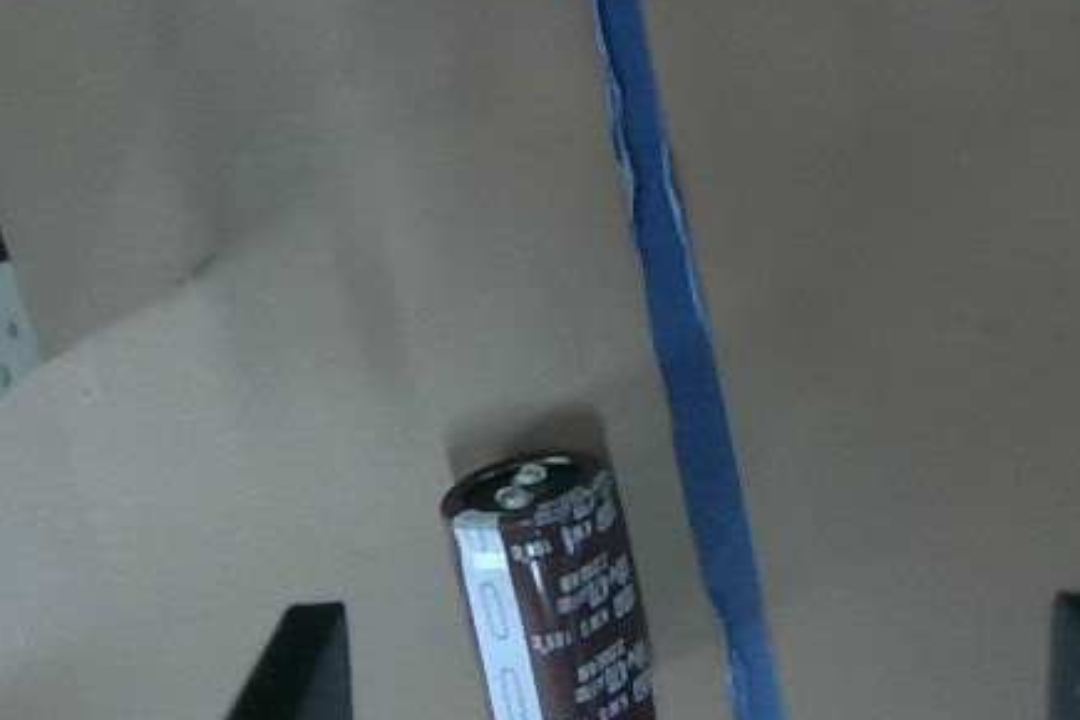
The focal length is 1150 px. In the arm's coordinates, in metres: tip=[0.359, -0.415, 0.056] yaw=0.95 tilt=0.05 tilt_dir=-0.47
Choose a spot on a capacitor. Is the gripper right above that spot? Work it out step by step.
Capacitor: pixel (535, 520)
Spot straight below the gripper: (663, 470)
Offset right in the picture ~ -0.022 m
Offset up in the picture ~ 0.004 m
Picture right, in the arm's axes = (cos(yaw), sin(yaw)) = (cos(0.95), sin(0.95)) = (0.582, 0.813)
Picture up, in the arm's axes = (-sin(yaw), cos(yaw)) = (-0.813, 0.582)
Move = offset right * picture right + offset up * picture up = -0.022 * (0.582, 0.813) + 0.004 * (-0.813, 0.582) = (-0.016, -0.016) m
New position = tip + move = (0.359, -0.415) + (-0.016, -0.016) = (0.343, -0.431) m
Distance to move = sqrt((-0.016)**2 + (-0.016)**2) = 0.023 m
Lined up (within 0.02 m)? 0.023 >= 0.02, so no
